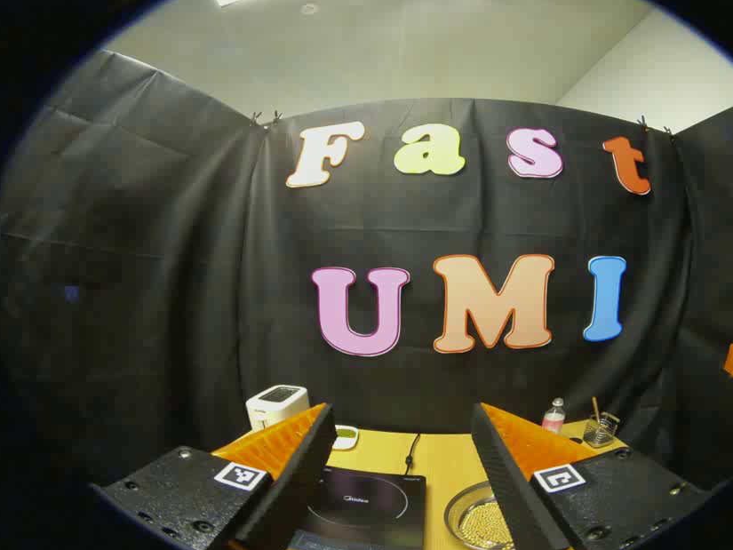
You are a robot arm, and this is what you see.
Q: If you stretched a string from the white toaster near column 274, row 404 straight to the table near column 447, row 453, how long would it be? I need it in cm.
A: 50.7
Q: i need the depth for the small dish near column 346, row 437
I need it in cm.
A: 73.6
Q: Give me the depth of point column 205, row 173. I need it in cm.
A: 87.8
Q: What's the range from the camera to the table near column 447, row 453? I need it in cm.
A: 63.0
